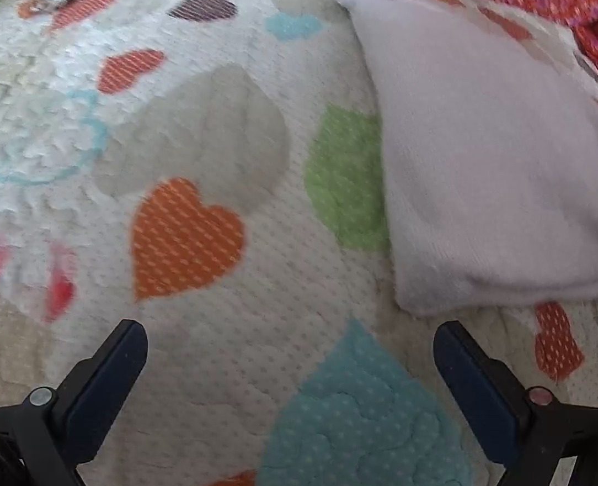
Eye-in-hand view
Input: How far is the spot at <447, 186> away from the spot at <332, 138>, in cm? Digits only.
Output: 8.1
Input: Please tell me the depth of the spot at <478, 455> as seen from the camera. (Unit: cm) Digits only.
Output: 10.5
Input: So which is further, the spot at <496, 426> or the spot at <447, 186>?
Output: spot at <447, 186>
